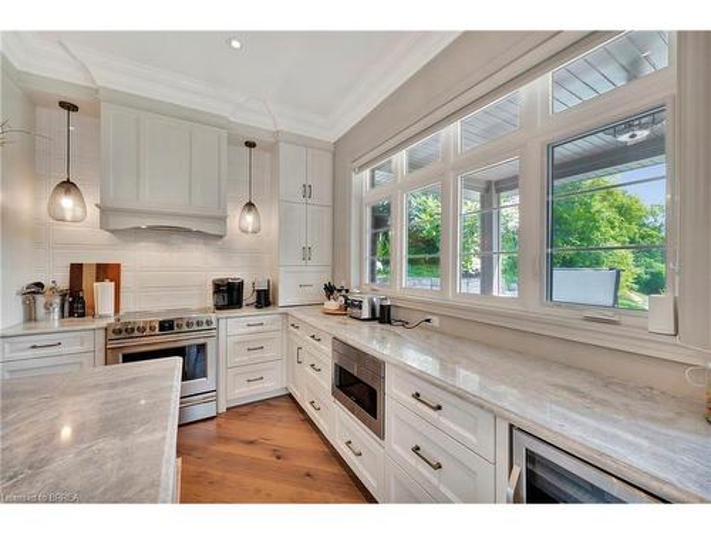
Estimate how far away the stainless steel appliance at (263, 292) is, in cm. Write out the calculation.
Edges: (262, 277), (262, 308)
True size ~ 32.4 cm
Size in the image = 308 - 277 = 31 px
Focal length ~ 280 px
Distance = focal length * true size / size in the image = 280 * 32.4 / 31 = 292.6 cm
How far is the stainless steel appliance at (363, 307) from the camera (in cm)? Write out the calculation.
Edges: (347, 299), (385, 299)
True size ~ 31.1 cm
Size in the image = 385 - 347 = 38 px
Distance = focal length * true size / size in the image = 280 * 31.1 / 38 = 229.2 cm
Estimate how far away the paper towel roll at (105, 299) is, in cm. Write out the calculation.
Edges: (104, 281), (104, 317)
True size ~ 29.9 cm
Size in the image = 317 - 281 = 36 px
Distance = focal length * true size / size in the image = 280 * 29.9 / 36 = 232.6 cm
